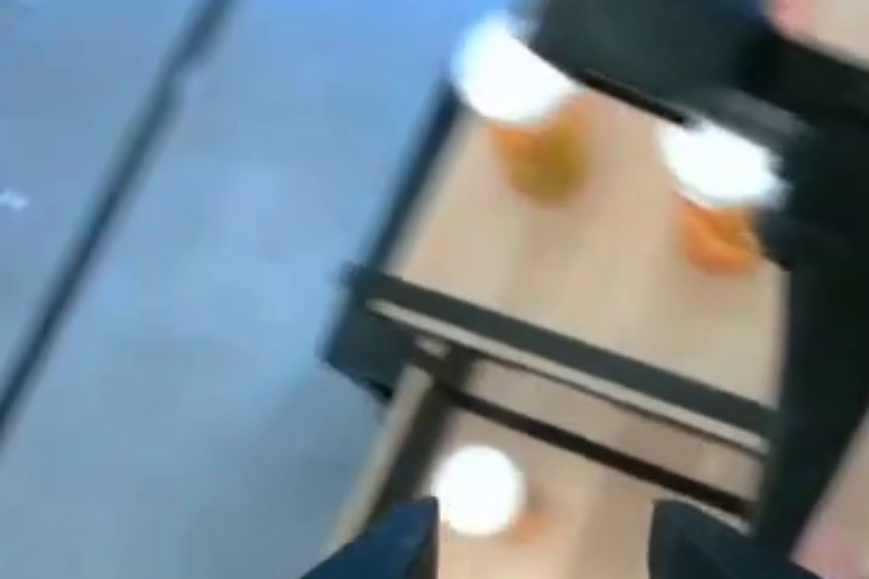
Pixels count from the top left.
[request] Is the white-capped bottle near (475, 488) leftward or rightward of the gripper?
[reply] Left
[request] Looking at this photo, what's the depth of the white-capped bottle near (475, 488)?
[reply] 0.403 m
